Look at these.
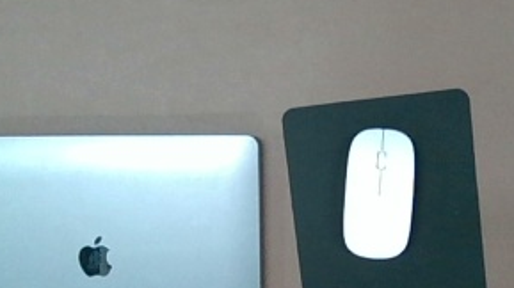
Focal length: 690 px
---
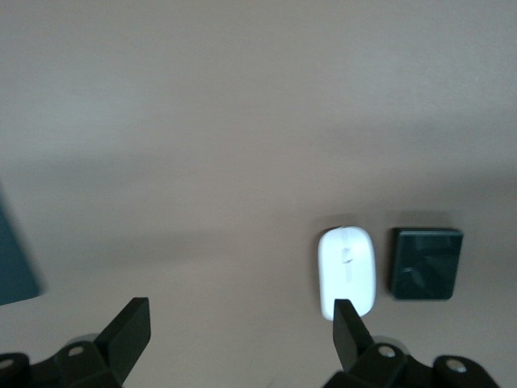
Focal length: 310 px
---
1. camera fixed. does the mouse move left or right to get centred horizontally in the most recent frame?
left
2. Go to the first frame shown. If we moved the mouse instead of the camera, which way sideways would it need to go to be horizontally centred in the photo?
left
